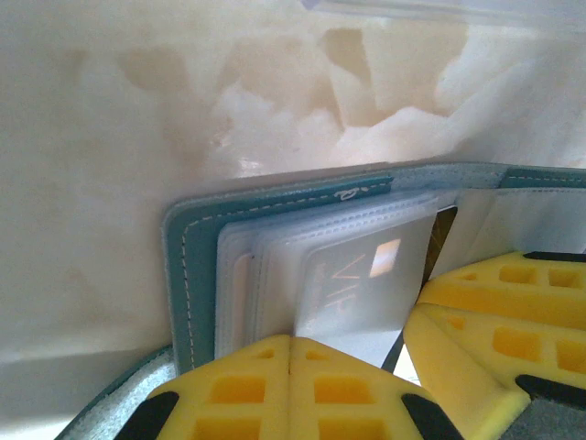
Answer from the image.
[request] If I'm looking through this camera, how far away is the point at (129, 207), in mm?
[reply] 66 millimetres from the camera.
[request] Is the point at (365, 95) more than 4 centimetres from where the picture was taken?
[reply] yes
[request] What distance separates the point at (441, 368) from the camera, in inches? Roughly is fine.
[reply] Roughly 4 inches.
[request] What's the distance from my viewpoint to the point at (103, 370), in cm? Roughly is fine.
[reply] About 8 centimetres.
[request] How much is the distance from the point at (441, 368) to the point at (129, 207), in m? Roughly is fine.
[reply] Around 0.09 metres.
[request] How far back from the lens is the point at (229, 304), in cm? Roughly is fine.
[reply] I'd say 8 centimetres.
